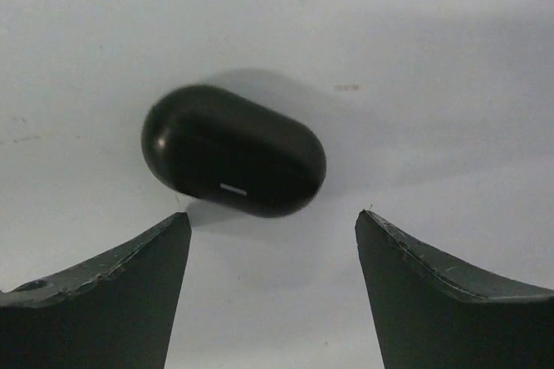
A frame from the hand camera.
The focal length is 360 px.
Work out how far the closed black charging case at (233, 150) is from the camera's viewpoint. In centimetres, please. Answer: approximately 11.9cm
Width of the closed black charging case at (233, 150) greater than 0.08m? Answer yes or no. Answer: no
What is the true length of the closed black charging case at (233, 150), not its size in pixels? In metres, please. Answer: approximately 0.066m
